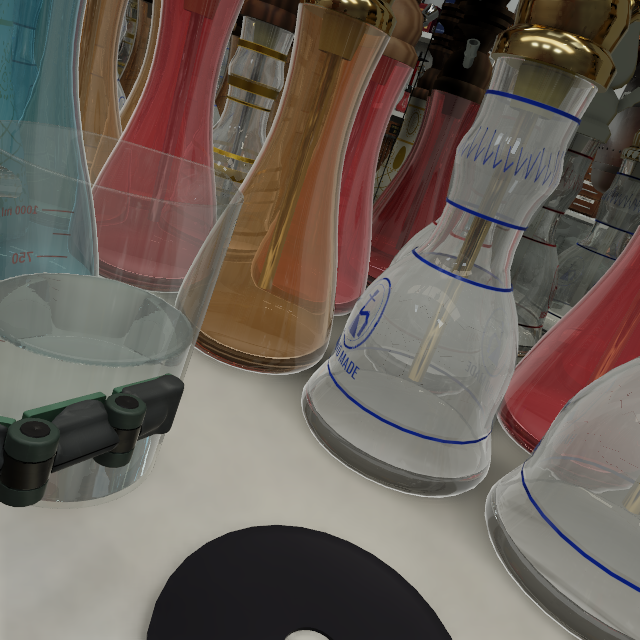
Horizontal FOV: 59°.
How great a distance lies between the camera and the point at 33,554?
26.0 cm

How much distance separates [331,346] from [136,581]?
0.353 meters

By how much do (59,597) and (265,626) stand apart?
0.092 meters

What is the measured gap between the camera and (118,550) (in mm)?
276

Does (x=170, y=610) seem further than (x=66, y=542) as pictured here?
No

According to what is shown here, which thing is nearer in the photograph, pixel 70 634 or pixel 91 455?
pixel 91 455

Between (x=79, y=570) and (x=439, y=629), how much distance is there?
0.179m

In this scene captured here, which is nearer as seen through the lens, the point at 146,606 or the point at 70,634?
the point at 70,634

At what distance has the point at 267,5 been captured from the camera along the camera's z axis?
2.178ft

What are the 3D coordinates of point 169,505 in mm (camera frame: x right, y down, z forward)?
(-84, 103, 314)

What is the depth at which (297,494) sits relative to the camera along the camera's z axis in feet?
1.172

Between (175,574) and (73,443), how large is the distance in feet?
0.337

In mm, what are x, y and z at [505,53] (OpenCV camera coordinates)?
(114, -163, 346)

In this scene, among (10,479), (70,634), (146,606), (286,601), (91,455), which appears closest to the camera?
(10,479)

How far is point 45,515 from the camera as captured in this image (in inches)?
11.08

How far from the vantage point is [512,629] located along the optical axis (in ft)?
1.022

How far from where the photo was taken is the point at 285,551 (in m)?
0.307

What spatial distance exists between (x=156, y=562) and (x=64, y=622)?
50 mm

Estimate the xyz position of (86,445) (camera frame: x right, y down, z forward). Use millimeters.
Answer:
(-85, 45, 204)

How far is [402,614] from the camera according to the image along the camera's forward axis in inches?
11.54

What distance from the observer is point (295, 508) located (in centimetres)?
34.5

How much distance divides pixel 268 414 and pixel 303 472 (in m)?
0.066

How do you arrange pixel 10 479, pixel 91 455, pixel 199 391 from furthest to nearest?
pixel 199 391, pixel 91 455, pixel 10 479
